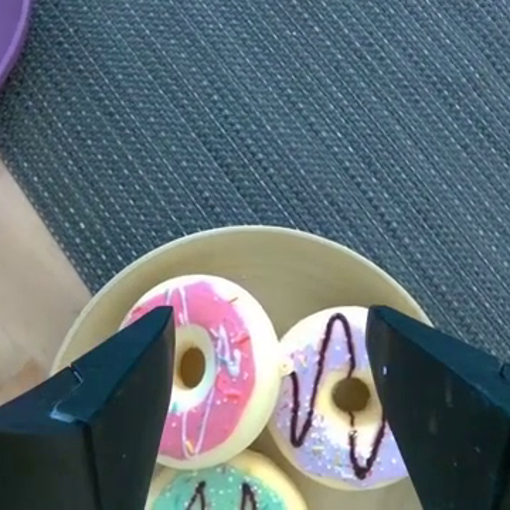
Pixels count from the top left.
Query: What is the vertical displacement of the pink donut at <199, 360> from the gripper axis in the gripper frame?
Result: Offset is 2.4in down.
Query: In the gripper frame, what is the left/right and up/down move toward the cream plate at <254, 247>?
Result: The sideways and vertical offset from the gripper's axis to the cream plate at <254, 247> is 0.1in to the left and 0.8in down.
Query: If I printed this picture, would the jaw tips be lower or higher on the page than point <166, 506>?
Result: The jaw tips are higher in the picture.
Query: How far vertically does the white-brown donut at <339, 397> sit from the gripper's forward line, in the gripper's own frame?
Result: Estimate: 3.1in down.
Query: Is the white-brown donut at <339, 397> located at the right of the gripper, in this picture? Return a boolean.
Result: True
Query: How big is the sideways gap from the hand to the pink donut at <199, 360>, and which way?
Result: Roughly 1.1in to the left for the pink donut at <199, 360>.
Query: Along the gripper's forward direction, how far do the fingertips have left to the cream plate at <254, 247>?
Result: 4.7in from the fingertips.
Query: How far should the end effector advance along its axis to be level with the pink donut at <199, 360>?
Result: About 3.2in along the axis.
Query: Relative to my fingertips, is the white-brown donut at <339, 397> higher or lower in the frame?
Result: The white-brown donut at <339, 397> is lower in the frame.
